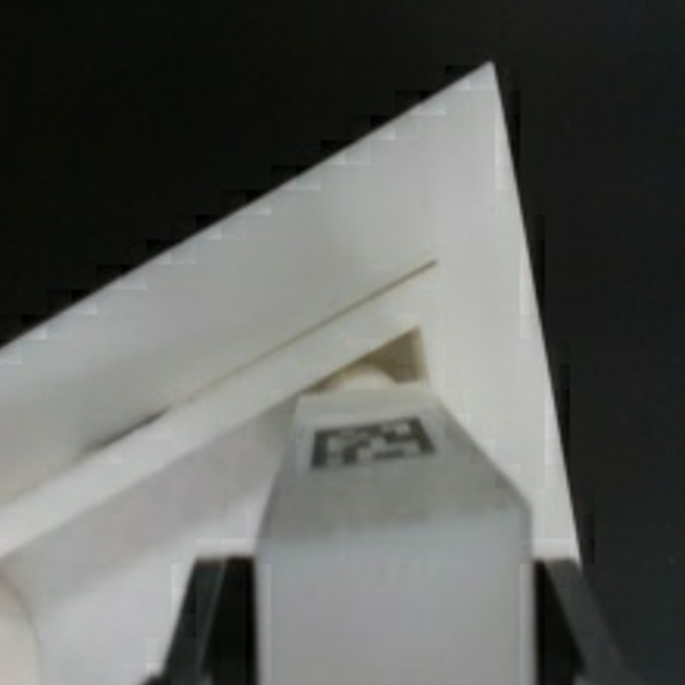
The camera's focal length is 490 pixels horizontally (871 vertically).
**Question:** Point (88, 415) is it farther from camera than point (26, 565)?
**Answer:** no

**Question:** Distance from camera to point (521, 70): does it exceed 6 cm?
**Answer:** yes

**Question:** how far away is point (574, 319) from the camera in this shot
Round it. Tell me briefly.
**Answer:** About 14 cm.

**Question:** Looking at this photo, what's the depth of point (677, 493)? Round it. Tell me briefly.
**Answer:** Roughly 14 cm from the viewpoint.

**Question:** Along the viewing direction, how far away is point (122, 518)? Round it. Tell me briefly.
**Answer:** 15 cm, roughly.

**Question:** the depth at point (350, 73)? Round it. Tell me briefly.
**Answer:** The camera is 14 cm from point (350, 73).

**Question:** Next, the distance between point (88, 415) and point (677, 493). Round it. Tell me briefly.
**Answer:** Roughly 16 cm.

